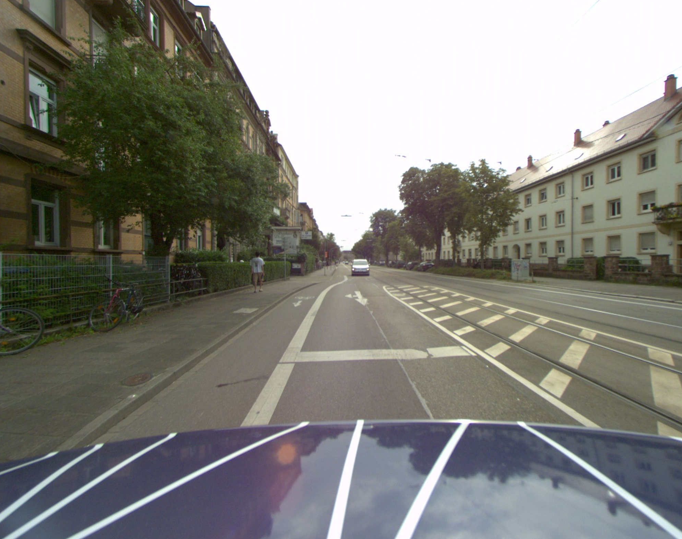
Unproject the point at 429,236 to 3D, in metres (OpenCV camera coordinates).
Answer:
(13.24, -4.82, 45.42)

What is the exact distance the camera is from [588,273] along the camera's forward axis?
1972 centimetres

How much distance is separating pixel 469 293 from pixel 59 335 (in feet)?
47.3

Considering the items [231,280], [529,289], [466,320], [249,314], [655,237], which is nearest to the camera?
[466,320]

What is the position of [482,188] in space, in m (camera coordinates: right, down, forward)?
(12.29, -7.01, 26.04)

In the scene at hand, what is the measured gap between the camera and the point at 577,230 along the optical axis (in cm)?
2825

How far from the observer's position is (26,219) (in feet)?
33.4

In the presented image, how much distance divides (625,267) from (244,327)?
81.6ft

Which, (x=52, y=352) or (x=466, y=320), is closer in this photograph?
(x=52, y=352)

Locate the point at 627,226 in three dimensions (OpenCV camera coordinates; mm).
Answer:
(22546, -3371, 23001)

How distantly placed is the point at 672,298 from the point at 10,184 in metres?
23.7

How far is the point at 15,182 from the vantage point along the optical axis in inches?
390

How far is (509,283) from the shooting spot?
2050 cm

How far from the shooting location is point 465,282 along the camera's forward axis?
21.8 meters

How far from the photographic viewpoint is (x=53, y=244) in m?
11.4

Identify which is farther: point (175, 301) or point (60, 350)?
point (175, 301)

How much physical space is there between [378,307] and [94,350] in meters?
7.49

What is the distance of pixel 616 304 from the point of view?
10.9m

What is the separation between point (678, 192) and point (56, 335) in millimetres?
31259

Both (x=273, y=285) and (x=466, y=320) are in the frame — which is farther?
(x=273, y=285)

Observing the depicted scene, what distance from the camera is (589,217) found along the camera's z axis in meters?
27.0

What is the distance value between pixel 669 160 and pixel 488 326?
24.1 m

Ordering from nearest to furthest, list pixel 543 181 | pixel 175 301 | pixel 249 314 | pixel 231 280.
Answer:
pixel 249 314
pixel 175 301
pixel 231 280
pixel 543 181
